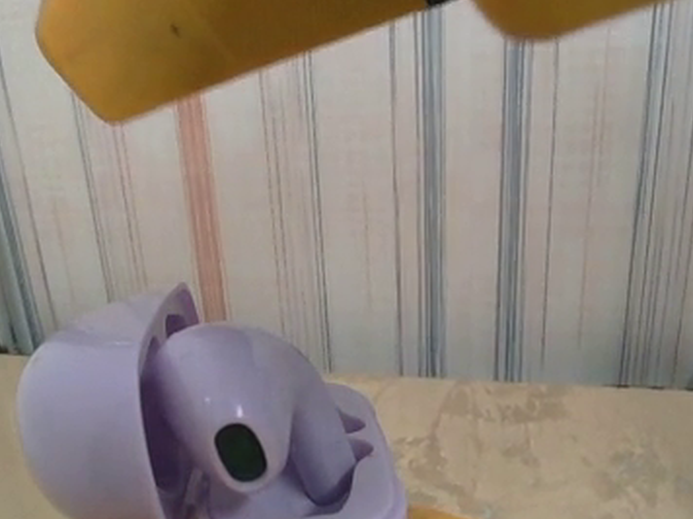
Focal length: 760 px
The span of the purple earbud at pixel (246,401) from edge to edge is 0.020m.
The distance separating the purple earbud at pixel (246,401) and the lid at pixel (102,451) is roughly 0.014m.
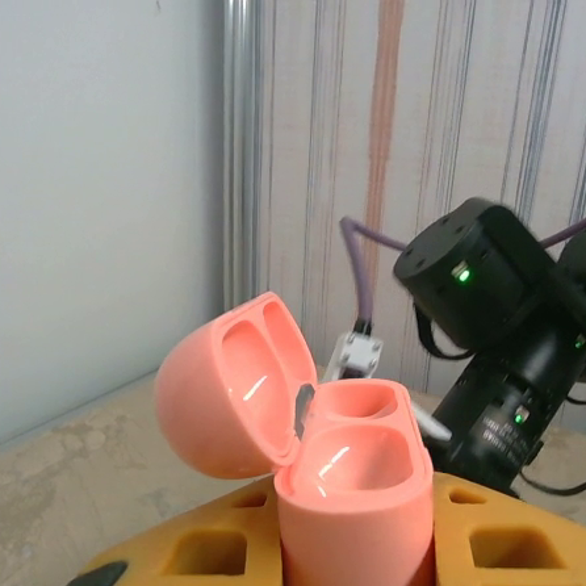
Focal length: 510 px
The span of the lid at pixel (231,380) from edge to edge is 0.022m.
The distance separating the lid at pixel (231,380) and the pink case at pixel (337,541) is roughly 0.025m.
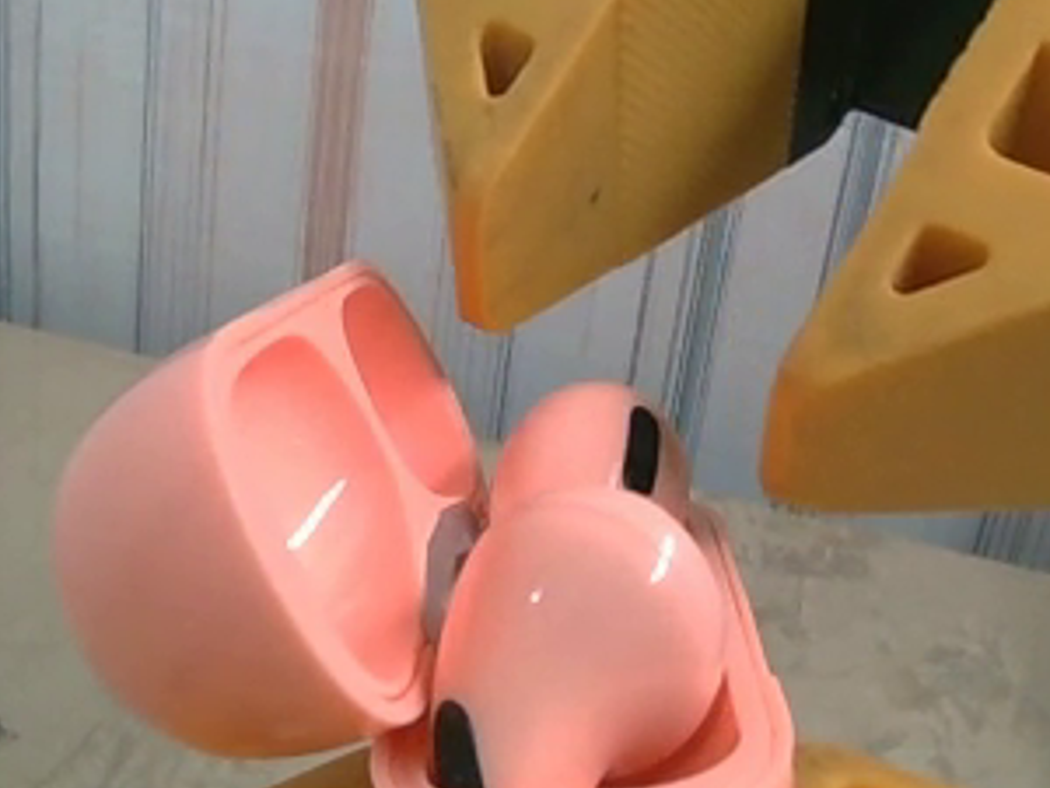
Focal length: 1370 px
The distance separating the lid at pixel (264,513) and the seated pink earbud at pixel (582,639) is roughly 0.017m.
